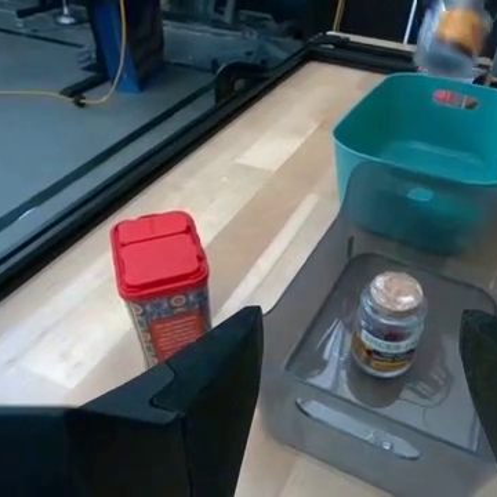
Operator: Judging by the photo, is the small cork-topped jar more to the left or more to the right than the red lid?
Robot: right
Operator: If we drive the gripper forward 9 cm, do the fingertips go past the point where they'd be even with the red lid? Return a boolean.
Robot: false
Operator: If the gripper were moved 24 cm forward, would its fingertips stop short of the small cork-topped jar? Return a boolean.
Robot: false
